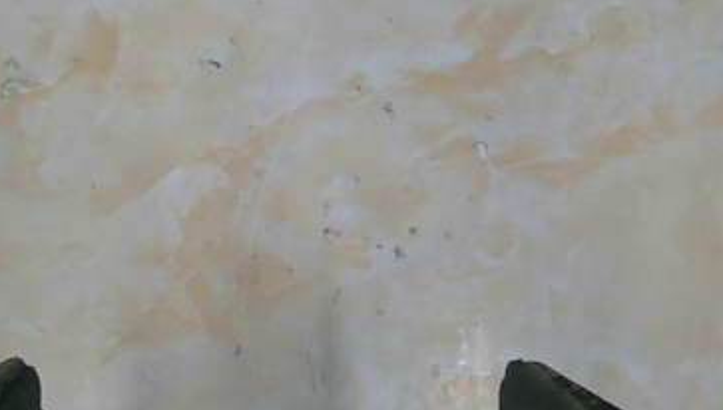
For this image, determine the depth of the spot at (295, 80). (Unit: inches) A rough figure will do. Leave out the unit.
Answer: 10
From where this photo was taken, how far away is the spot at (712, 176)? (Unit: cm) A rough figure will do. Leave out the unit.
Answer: 27
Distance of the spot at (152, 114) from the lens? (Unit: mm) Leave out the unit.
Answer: 252
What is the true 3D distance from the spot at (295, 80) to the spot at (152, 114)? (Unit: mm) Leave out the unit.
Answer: 44
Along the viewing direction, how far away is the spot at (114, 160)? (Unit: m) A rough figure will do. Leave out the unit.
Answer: 0.25
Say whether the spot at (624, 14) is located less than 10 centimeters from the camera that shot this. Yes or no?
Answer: no
